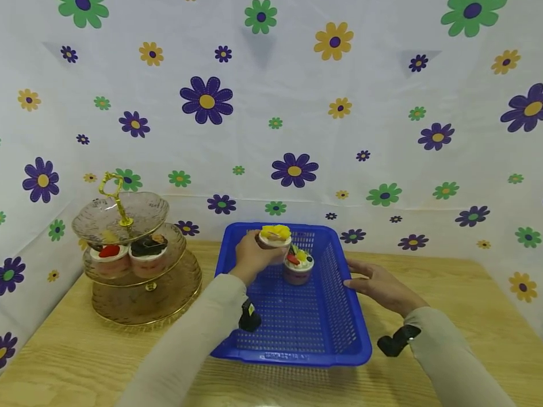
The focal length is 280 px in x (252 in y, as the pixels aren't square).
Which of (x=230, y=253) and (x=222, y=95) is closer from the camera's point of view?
(x=222, y=95)

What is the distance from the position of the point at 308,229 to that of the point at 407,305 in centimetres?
29.3

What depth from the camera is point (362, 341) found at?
0.46 metres

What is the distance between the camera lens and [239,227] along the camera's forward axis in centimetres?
68.9

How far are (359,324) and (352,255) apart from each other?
0.31m

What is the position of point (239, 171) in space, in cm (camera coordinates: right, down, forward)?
(-7.1, -7.9, 61.5)

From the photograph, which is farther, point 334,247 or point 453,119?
point 334,247

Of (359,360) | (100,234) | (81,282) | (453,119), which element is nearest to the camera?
(359,360)

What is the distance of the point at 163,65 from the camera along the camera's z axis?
0.48 m

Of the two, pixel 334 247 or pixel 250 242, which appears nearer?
pixel 250 242

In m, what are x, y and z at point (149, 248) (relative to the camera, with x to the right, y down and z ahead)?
(-0.222, 0.092, 0.503)

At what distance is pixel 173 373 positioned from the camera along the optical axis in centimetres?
31.3

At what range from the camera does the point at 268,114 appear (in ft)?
1.74

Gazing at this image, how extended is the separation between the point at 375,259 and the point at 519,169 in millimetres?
373

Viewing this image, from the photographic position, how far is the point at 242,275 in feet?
1.51

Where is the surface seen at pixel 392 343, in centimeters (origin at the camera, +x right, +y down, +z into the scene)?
(18.5, 23.8, 44.7)

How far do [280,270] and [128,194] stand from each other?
1.299 feet

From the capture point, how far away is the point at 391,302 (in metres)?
0.49

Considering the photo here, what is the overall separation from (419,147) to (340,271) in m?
0.31

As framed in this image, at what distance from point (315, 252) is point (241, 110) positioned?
0.41 metres

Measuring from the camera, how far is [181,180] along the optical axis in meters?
0.64

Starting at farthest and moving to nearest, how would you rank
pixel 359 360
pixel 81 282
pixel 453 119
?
pixel 81 282 → pixel 453 119 → pixel 359 360

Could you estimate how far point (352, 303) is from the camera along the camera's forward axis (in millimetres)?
516
